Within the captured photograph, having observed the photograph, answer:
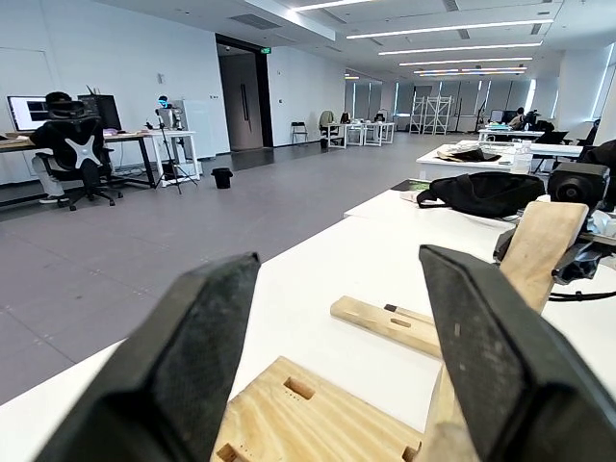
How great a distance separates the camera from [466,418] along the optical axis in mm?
72

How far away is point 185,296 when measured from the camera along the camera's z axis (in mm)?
64

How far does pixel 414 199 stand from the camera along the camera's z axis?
3.265ft

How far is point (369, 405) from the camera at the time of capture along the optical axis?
0.916 ft

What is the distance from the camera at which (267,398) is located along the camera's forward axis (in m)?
0.282

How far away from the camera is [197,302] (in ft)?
0.205

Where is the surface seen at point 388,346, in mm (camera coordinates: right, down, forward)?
(91, 134, 394)

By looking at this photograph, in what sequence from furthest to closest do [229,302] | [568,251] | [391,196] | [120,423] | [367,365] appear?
[391,196]
[367,365]
[568,251]
[229,302]
[120,423]

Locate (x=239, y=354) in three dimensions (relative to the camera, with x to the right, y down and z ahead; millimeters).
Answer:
(-23, 31, 83)

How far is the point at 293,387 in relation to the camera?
0.986 feet

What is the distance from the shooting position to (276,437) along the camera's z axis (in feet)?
0.812

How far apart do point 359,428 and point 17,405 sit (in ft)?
1.158

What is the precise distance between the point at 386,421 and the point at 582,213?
239 millimetres

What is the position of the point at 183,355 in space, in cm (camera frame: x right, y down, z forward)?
(-2.7, 2.1, 5.7)

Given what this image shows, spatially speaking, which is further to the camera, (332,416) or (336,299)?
(336,299)

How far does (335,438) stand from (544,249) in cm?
23.7

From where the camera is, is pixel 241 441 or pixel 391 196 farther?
pixel 391 196

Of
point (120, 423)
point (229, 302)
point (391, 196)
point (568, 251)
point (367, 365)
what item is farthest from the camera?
point (391, 196)

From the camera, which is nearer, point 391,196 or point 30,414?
point 30,414

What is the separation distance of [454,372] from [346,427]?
0.223 meters

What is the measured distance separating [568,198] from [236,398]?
365 millimetres

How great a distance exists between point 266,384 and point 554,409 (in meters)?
0.290

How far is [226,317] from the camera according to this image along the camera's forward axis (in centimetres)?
7.4
